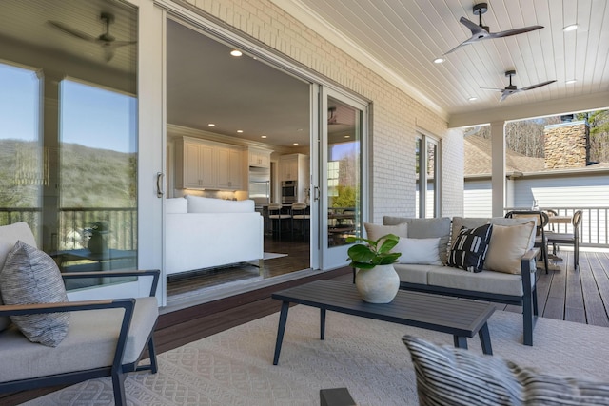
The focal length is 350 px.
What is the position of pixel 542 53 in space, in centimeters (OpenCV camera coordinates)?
(360, -226, 534)

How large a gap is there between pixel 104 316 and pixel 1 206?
4.20 ft

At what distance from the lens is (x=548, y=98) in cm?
749

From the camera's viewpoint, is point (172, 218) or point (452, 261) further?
point (172, 218)

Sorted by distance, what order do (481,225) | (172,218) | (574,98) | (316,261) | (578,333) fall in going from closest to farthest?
(578,333) → (481,225) → (172,218) → (316,261) → (574,98)

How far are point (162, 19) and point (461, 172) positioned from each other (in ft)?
29.5

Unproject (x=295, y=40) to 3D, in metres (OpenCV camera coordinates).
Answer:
(-0.10, -1.87, 4.06)

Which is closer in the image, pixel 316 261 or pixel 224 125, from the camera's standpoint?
pixel 316 261

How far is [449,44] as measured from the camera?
5.07 meters

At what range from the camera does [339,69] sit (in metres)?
4.83

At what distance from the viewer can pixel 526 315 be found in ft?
7.41

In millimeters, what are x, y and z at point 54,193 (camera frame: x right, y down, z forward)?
(-1695, -65, 2398)

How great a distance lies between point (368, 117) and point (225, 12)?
307cm

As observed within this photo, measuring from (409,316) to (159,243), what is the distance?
6.66 feet

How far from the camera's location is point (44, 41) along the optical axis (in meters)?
2.42

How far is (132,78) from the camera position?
107 inches

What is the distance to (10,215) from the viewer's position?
7.39ft

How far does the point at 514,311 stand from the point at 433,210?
5.74m

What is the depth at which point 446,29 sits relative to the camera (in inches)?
183

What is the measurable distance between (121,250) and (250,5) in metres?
2.59

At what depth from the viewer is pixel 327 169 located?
15.9 ft

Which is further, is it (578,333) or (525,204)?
(525,204)

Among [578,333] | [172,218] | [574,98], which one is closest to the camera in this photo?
[578,333]
